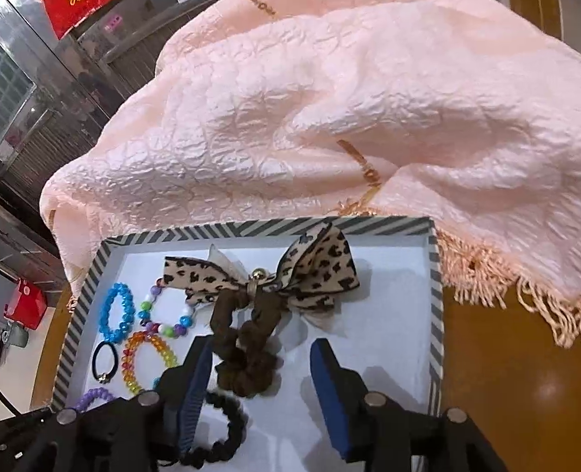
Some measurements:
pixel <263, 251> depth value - 236 mm.
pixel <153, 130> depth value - 221 mm.
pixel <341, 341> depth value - 177 mm.
